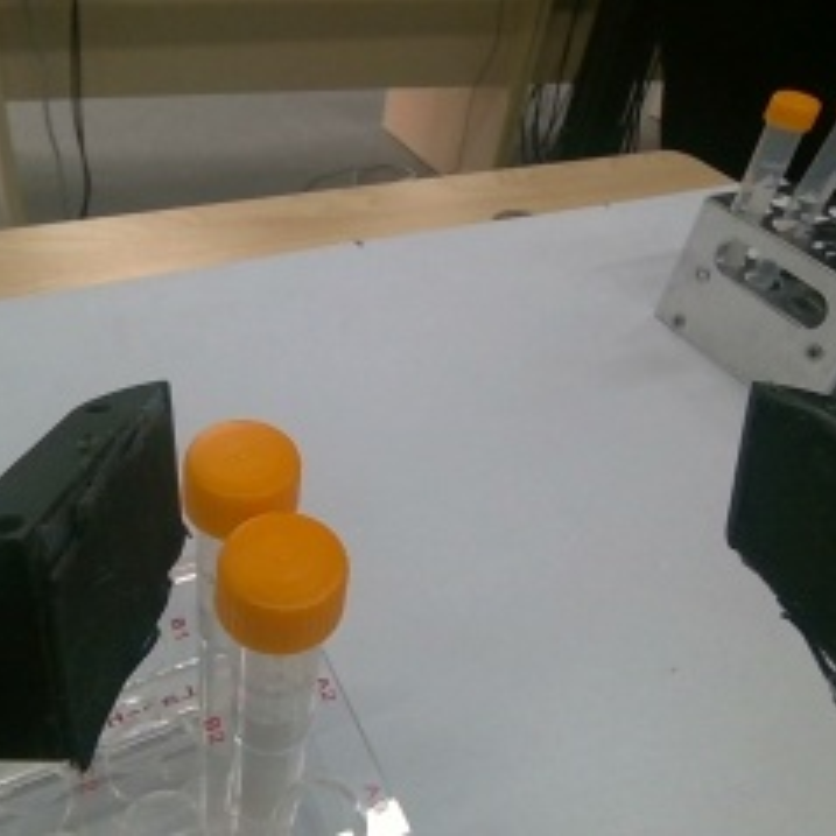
(1) distance camera the orange cap @ <281, 564>
Report lengths in inches.
Solution: Approximately 4.7 inches.
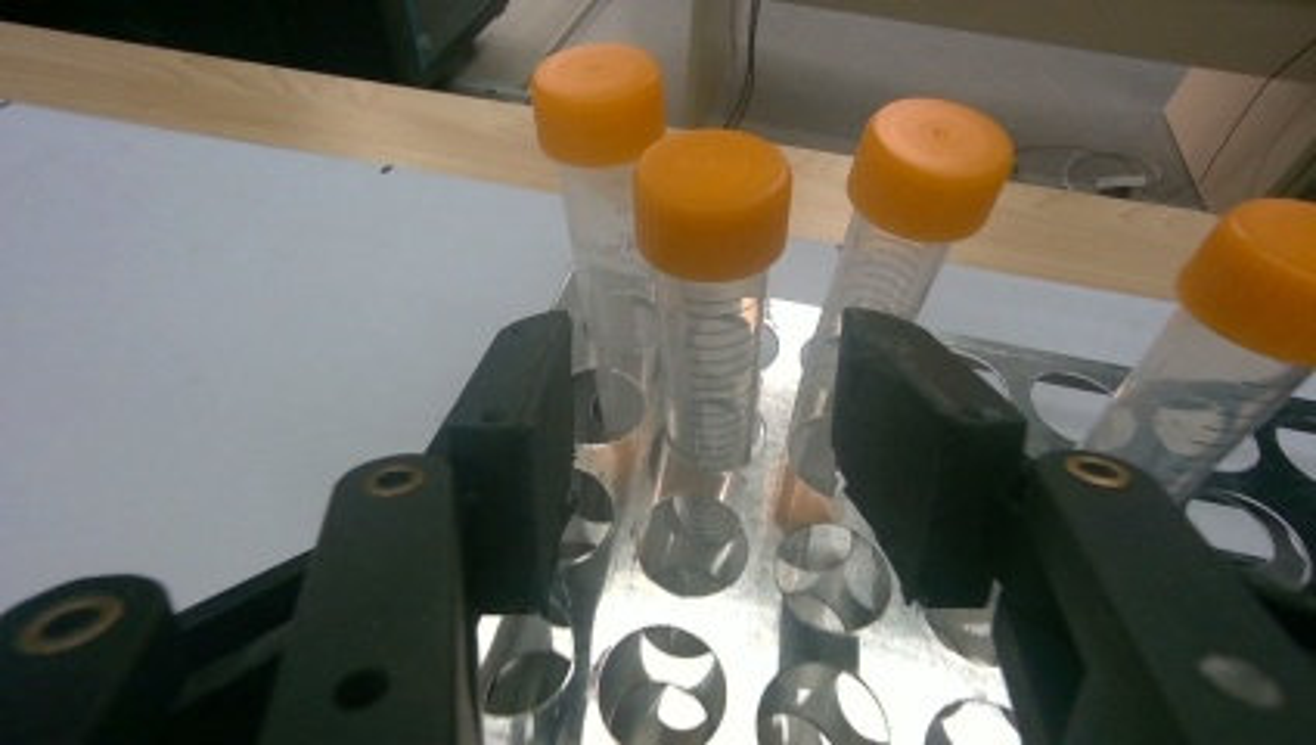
(2) distance camera the orange-capped tube @ <1221, 367>
Report lengths in inches.
Solution: Approximately 3.4 inches.
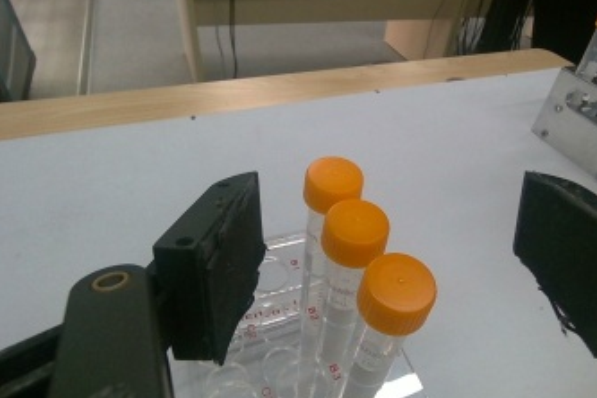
(3) distance camera the orange cap @ <398, 285>
Report lengths in inches.
Solution: Approximately 4.2 inches.
